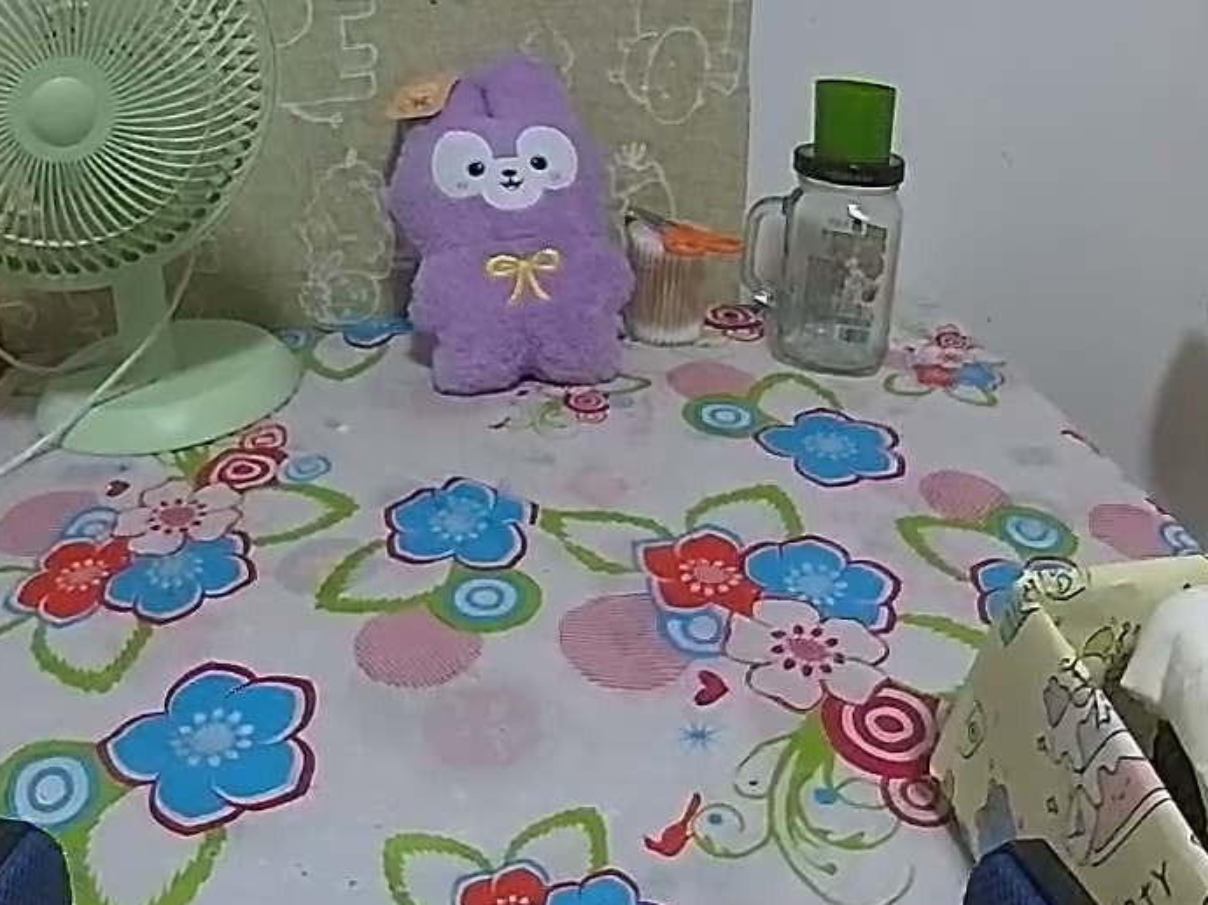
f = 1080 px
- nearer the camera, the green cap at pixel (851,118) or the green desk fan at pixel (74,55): the green desk fan
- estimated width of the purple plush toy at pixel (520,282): 121 millimetres
